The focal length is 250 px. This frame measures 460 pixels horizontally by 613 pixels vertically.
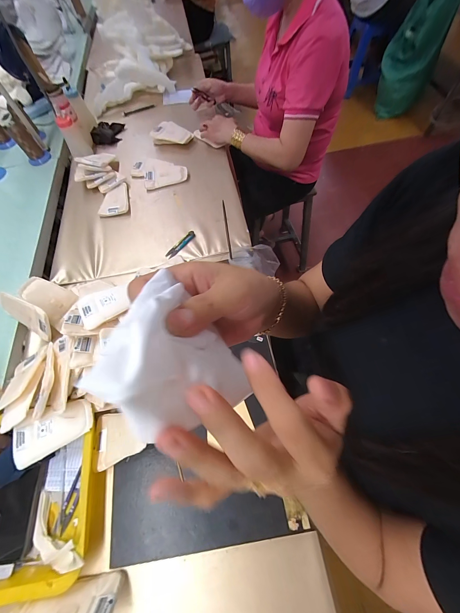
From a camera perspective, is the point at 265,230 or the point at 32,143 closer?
the point at 32,143

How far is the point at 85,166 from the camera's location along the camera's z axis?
0.735 meters

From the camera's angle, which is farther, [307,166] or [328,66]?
[307,166]

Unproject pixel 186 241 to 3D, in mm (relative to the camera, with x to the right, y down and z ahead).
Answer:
(-114, -169, 654)

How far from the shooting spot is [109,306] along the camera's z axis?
0.460 meters

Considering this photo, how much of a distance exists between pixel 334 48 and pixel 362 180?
1.388 metres

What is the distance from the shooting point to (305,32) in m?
0.594

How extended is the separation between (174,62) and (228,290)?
1419mm

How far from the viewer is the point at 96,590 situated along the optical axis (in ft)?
1.145

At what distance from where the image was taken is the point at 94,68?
110.4cm

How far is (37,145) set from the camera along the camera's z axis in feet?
2.571

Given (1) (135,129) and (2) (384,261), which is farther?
(1) (135,129)

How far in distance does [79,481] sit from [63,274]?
0.470m

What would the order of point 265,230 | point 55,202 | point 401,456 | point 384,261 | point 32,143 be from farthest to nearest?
point 265,230, point 55,202, point 32,143, point 384,261, point 401,456

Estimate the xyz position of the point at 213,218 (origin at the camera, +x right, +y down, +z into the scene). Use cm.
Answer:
(-4.5, -24.2, 68.5)

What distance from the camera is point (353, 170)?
1.768 metres

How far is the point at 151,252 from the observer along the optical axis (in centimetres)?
64.8

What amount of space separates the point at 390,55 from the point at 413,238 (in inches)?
101.14

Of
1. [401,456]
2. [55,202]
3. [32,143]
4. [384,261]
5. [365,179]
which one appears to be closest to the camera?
[401,456]

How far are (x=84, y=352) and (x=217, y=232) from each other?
0.423m

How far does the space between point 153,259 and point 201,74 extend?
1320mm

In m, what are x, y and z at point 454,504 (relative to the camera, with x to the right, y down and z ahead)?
(0.148, 0.131, 0.165)

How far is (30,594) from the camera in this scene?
339 millimetres
